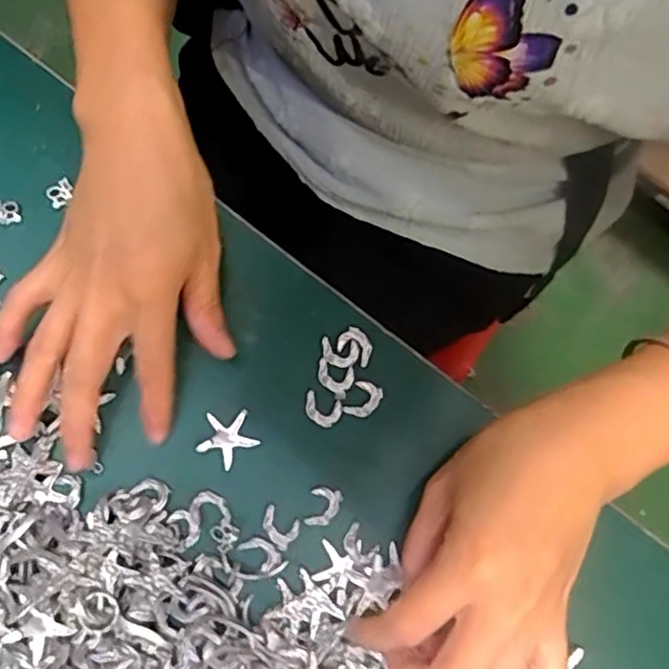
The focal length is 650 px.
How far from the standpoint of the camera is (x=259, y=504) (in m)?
0.32

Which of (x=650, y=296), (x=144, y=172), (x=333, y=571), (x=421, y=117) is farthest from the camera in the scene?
(x=650, y=296)

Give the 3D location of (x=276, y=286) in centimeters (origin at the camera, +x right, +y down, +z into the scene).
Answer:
(-3.0, -2.5, 34.0)

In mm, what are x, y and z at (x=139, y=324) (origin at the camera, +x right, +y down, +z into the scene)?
(-87, -4, 286)

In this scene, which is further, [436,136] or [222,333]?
[436,136]

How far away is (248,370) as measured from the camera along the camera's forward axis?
331mm

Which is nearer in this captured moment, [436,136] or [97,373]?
[97,373]

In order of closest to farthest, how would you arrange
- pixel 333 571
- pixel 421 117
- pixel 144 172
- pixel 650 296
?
1. pixel 144 172
2. pixel 333 571
3. pixel 421 117
4. pixel 650 296

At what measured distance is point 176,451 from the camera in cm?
31.7

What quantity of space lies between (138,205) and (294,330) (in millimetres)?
102

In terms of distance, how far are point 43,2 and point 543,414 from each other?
118.6 cm

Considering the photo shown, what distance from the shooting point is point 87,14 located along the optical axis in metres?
0.31

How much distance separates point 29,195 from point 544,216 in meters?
0.32

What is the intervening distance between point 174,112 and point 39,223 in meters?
0.11

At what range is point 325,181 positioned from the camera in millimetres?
445

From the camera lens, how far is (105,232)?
281 mm

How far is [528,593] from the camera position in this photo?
0.810ft

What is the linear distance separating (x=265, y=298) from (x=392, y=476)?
11.1cm

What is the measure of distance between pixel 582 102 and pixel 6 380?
0.29m

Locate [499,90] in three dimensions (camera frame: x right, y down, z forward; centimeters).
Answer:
(6.3, -9.3, 25.2)

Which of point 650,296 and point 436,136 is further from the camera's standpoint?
point 650,296

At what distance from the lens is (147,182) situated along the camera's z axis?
278 mm

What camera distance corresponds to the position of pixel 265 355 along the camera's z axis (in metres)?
0.33
